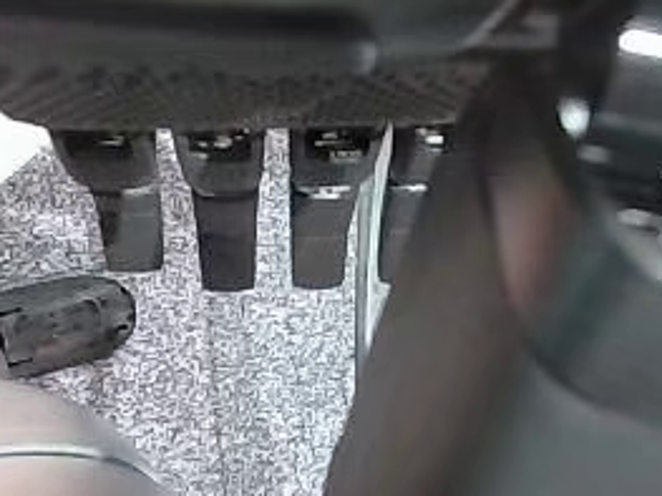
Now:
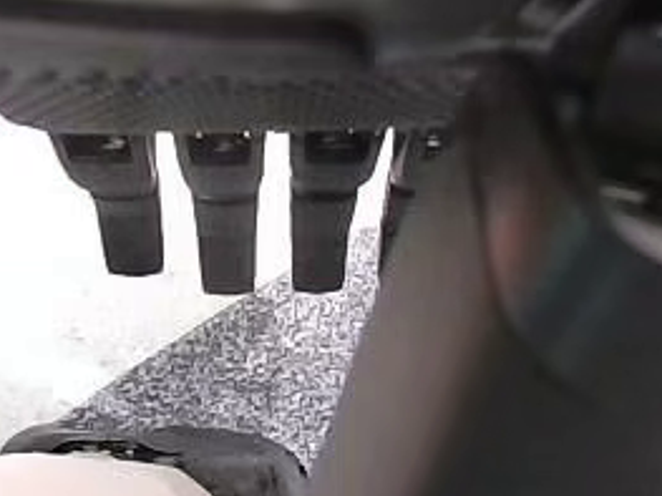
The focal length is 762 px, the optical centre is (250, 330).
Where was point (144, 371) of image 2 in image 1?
out of view
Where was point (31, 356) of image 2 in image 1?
out of view
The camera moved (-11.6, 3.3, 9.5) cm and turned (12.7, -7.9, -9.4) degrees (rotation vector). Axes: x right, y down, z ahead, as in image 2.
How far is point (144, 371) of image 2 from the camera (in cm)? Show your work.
Same point in image 1: out of view, so can't triangulate
Estimated depth ≈ 52.2 cm
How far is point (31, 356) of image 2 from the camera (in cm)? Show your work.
Same point in image 1: out of view, so can't triangulate
Estimated depth ≈ 51.4 cm
